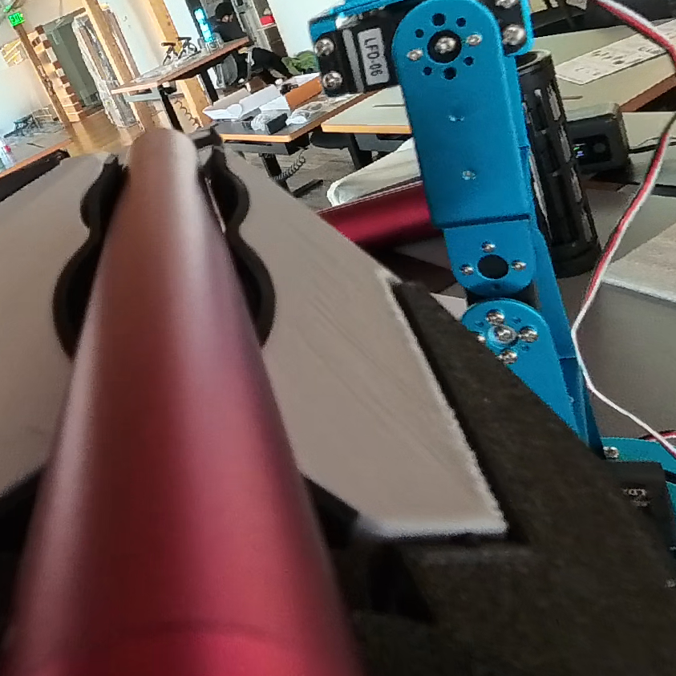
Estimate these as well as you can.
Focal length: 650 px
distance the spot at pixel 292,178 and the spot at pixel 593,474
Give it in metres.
That's roughly 4.514 m.
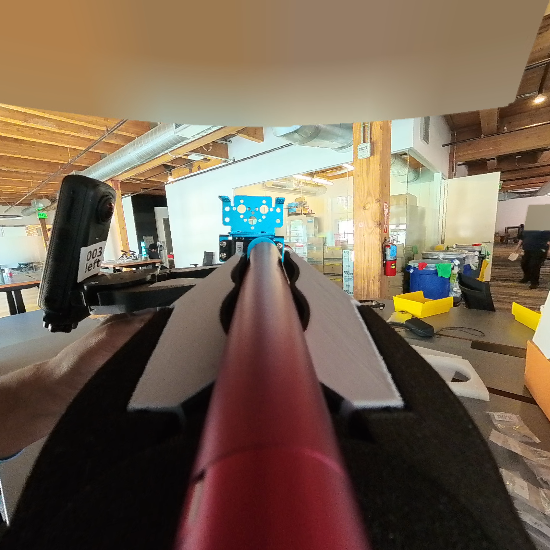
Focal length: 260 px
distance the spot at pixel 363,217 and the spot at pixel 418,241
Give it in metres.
That's roughly 2.410 m.
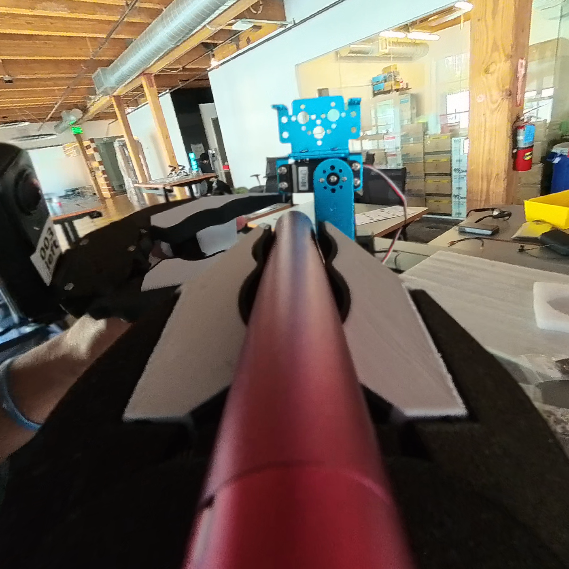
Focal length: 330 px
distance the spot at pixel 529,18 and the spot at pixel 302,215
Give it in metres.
That's roughly 2.918 m.
